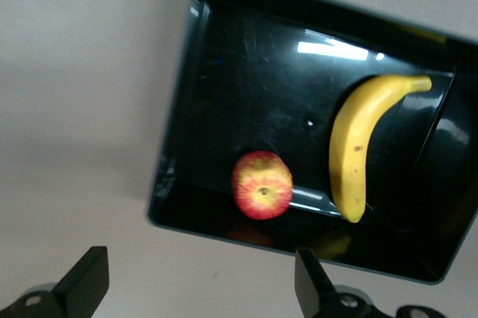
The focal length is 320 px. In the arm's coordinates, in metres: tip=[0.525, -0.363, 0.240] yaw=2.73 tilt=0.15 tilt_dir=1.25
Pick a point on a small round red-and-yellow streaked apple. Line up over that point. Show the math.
Small round red-and-yellow streaked apple: pixel (261, 177)
Spot straight below the gripper: (210, 149)
Offset right in the picture ≈ 0.056 m
Offset up in the picture ≈ -0.016 m
Picture right, in the arm's axes = (cos(yaw), sin(yaw)) = (cos(2.73), sin(2.73)) = (-0.916, 0.400)
Picture up, in the arm's axes = (-sin(yaw), cos(yaw)) = (-0.400, -0.916)
Move = offset right · picture right + offset up · picture up = 0.056 · (-0.916, 0.400) + (-0.016) · (-0.400, -0.916) = (-0.045, 0.037) m
New position = tip + move = (0.525, -0.363) + (-0.045, 0.037) = (0.480, -0.326) m
Length of the move = √((-0.045)² + 0.037²) = 0.058 m
Lined up before moving (within 0.02 m)? 0.058 ≥ 0.02, so no
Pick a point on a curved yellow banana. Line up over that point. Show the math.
Curved yellow banana: pixel (378, 93)
Spot straight below the gripper: (210, 149)
Offset right in the picture ≈ 0.186 m
Offset up in the picture ≈ 0.068 m
Picture right, in the arm's axes = (cos(yaw), sin(yaw)) = (cos(2.73), sin(2.73)) = (-0.916, 0.400)
Picture up, in the arm's axes = (-sin(yaw), cos(yaw)) = (-0.400, -0.916)
Move = offset right · picture right + offset up · picture up = 0.186 · (-0.916, 0.400) + 0.068 · (-0.400, -0.916) = (-0.198, 0.012) m
New position = tip + move = (0.525, -0.363) + (-0.198, 0.012) = (0.327, -0.351) m
Length of the move = √((-0.198)² + 0.012²) = 0.198 m
Lined up before moving (within 0.02 m)? 0.198 ≥ 0.02, so no
